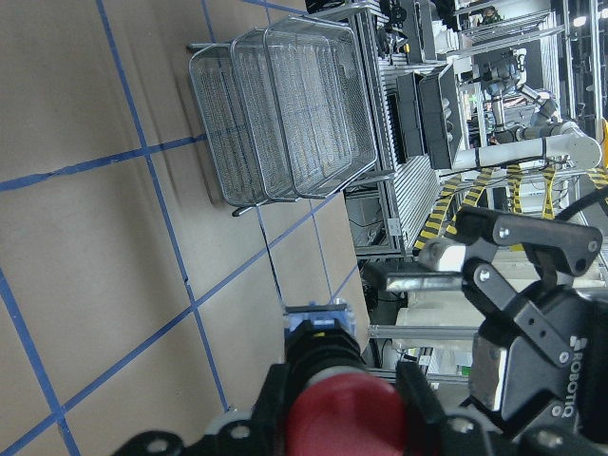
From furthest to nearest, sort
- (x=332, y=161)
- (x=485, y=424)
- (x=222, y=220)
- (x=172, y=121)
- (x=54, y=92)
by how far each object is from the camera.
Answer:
1. (x=332, y=161)
2. (x=222, y=220)
3. (x=172, y=121)
4. (x=54, y=92)
5. (x=485, y=424)

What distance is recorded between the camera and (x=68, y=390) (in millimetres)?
481

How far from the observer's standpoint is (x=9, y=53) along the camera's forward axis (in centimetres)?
44.9

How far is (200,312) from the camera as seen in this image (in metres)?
0.686

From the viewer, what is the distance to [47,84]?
1.591ft

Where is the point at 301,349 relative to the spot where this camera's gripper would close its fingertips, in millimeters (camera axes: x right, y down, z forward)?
(-14, -14, 0)

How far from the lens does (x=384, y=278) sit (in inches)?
7.50

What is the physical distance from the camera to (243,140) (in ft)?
2.528

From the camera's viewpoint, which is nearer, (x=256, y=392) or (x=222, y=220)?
(x=222, y=220)

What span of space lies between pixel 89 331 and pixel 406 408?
48.0cm

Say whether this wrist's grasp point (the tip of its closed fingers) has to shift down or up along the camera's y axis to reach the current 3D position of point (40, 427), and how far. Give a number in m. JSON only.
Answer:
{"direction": "down", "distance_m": 0.146}

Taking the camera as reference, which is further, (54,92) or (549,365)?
(54,92)

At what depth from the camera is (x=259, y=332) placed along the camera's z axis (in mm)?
834

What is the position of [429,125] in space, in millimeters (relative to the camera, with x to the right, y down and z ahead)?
(525, -443, 1879)

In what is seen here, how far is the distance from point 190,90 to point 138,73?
108 millimetres

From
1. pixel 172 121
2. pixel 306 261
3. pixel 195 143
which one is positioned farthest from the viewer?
pixel 306 261

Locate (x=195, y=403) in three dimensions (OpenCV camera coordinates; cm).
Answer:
(-16.7, 26.0, 66.0)

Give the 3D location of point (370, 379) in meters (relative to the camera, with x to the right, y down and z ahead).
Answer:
(0.018, 0.044, 0.129)

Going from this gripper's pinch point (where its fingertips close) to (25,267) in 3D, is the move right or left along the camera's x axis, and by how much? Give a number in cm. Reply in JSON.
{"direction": "left", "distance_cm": 30.0}

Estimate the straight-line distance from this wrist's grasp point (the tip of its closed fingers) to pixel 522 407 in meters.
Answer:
0.099

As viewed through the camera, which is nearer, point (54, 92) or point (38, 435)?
point (38, 435)

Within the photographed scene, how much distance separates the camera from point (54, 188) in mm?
484

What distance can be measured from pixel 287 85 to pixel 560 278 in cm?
64.6

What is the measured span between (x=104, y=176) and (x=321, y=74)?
0.498 meters

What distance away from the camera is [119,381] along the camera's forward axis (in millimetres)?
542

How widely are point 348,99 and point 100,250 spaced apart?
59.2cm

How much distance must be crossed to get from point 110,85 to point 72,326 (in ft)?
0.988
